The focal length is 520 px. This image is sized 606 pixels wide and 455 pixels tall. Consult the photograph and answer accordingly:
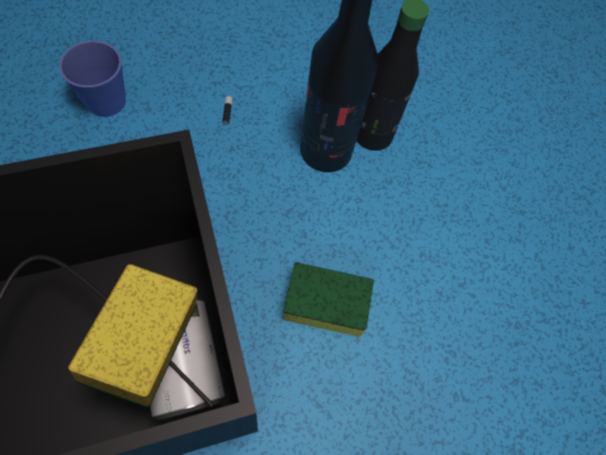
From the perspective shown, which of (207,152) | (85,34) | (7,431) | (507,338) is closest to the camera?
(7,431)

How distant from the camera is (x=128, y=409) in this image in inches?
23.01

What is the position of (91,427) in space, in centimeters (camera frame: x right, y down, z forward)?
(-23.2, 22.0, 57.4)

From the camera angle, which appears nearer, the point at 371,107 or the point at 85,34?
the point at 371,107

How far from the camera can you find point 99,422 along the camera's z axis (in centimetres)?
57.7

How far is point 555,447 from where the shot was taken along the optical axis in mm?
603

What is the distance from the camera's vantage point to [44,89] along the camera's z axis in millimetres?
759

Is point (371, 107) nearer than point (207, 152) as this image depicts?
Yes

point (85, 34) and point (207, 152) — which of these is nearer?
point (207, 152)

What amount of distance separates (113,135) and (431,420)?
56.1 cm

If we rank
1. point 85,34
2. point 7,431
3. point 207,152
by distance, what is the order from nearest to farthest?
point 7,431, point 207,152, point 85,34

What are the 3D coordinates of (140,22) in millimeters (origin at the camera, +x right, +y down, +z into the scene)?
(-257, -324, 825)

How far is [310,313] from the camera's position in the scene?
0.61m

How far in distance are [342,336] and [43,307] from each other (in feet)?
1.19

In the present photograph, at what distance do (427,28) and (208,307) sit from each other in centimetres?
58.0

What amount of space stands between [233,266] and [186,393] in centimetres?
20.0

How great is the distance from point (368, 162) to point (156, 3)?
43.7cm

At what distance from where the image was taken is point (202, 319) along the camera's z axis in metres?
0.54

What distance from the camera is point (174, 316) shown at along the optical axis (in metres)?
0.48

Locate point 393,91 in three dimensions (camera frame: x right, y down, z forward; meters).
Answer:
(0.110, -0.166, 0.637)

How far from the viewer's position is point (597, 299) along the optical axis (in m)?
0.69

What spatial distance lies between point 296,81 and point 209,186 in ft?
0.73

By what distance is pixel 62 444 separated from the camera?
56.5cm
